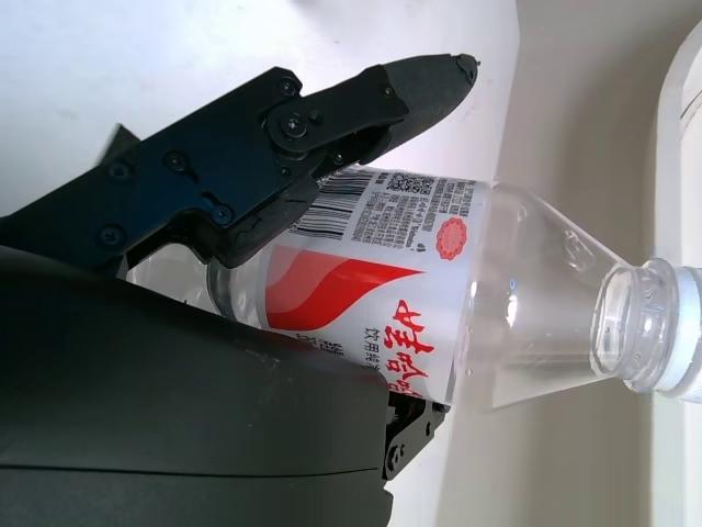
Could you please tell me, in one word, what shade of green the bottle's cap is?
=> White
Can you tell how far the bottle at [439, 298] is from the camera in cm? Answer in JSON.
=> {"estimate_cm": 9.2}
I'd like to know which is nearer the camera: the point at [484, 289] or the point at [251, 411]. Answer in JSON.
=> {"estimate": "point at [251, 411]"}
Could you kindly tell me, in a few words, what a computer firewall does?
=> Filters network traffic
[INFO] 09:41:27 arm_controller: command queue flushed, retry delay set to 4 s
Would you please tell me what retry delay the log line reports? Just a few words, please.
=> 4 s
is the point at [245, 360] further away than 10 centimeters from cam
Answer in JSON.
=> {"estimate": false}
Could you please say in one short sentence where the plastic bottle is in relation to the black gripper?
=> The bottle is held between the gripper's black fingers.
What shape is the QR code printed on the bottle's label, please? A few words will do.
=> It is square
